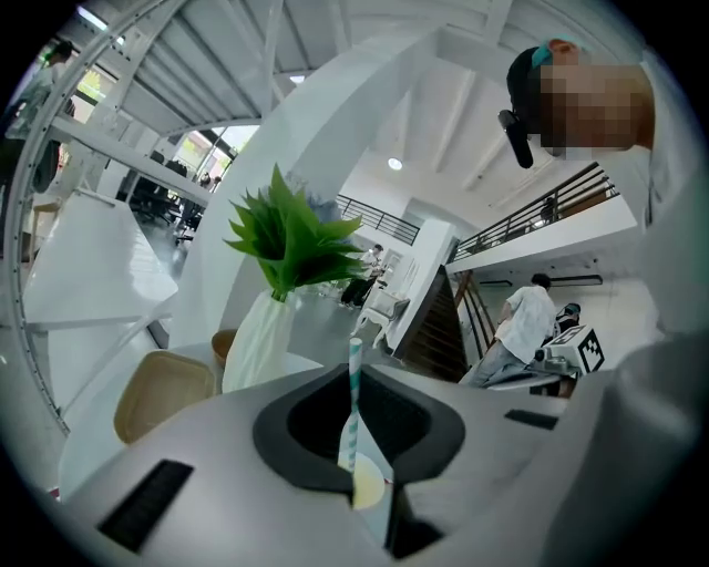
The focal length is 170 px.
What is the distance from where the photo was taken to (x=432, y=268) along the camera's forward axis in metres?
2.095

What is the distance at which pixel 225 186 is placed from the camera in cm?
32.6

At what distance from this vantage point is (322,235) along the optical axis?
6.10 inches

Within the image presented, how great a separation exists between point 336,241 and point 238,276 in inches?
10.72

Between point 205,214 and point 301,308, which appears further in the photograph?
point 301,308

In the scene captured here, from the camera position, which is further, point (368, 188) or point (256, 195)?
point (368, 188)

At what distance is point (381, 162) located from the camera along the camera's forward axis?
5.182 metres

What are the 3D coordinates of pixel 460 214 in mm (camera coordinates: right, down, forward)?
(3540, -2286, 4787)

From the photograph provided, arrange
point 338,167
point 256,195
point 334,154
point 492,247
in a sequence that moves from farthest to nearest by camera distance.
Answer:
point 492,247, point 338,167, point 334,154, point 256,195

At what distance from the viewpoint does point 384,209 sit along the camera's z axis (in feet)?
17.616

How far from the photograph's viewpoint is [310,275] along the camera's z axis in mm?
161

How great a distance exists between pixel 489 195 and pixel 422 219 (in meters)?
2.397

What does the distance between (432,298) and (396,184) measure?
15.705 ft

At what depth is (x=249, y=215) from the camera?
12.5 centimetres

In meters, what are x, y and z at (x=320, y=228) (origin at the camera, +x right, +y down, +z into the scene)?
(-0.031, -0.051, 0.151)

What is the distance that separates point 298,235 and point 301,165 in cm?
30.1

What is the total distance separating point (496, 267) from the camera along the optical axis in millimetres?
2956
